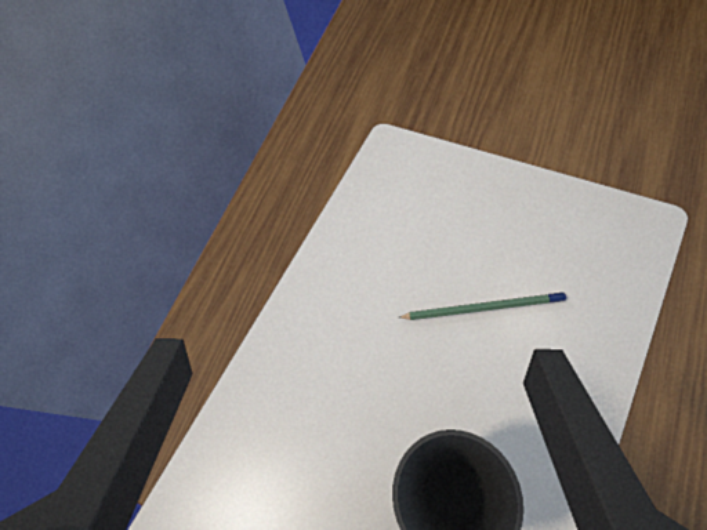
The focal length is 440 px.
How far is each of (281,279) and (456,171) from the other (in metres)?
0.208

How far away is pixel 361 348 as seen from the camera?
0.394 metres

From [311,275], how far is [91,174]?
354mm

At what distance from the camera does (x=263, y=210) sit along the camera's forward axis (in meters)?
0.480

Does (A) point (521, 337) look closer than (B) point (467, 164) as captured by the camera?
Yes

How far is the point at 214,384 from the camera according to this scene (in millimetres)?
408

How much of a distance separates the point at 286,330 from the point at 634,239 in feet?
1.054

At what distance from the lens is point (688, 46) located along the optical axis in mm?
466

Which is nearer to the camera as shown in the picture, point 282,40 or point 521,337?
point 521,337

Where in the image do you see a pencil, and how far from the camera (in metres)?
(485,307), 0.381 metres

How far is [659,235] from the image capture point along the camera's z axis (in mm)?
386

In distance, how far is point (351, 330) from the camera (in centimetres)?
40.2

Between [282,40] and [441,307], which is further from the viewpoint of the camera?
[282,40]

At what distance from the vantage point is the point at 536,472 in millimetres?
330

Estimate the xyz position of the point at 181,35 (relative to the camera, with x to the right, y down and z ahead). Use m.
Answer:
(-0.251, -0.336, 0.648)

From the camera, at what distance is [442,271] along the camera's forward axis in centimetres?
41.0

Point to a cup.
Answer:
(456, 485)

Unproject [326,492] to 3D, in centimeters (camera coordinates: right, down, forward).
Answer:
(-2.1, 18.0, 35.1)

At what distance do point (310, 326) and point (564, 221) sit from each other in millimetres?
254
